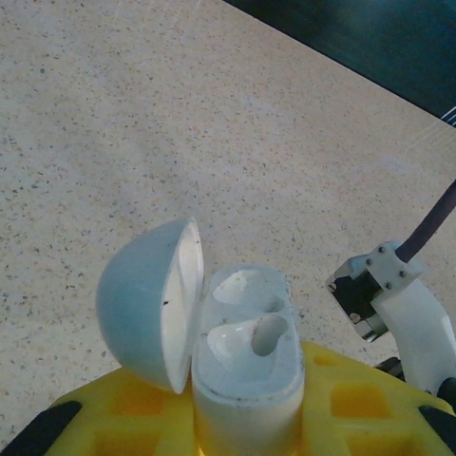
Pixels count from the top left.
Operator: Taking the rounded lid @ [148, 305] as the reference point, is the small white plastic charging case @ [247, 380] to the right or to the left in the picture?
Robot: Right.
Operator: In the image, to move the small white plastic charging case @ [247, 380] to the rounded lid @ [148, 305], is the direction down or up?
Robot: Up.
Operator: Is the rounded lid @ [148, 305] more than 10 millimetres wide from edge to edge? Yes or no?
Robot: Yes.
